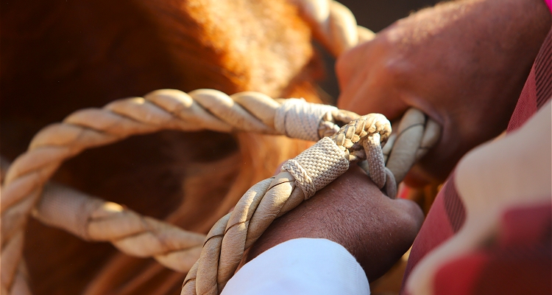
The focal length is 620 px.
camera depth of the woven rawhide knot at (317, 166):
35 cm
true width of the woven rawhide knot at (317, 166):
2 cm
